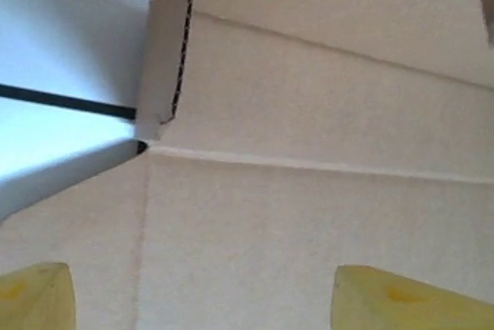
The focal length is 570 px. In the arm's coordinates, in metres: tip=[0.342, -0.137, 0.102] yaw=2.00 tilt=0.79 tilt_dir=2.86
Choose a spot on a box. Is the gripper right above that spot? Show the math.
Box: pixel (334, 117)
Going straight down, the gripper lands at: (32, 226)
Gap right in the image ≈ 0.127 m
Gap up in the image ≈ 0.037 m
Image right, in the arm's axes = (cos(yaw), sin(yaw)) = (cos(2.00), sin(2.00)) = (-0.416, 0.909)
Image up, in the arm's axes = (-sin(yaw), cos(yaw)) = (-0.909, -0.416)
Move = gap right · image right + gap up · image up = 0.127 · (-0.416, 0.909) + 0.037 · (-0.909, -0.416) = (-0.086, 0.100) m
Goal = tip + move = (0.342, -0.137) + (-0.086, 0.100) = (0.256, -0.037) m
Length of the move = √((-0.086)² + 0.100²) = 0.132 m
Lined up (within 0.02 m)? 0.132 ≥ 0.02, so no
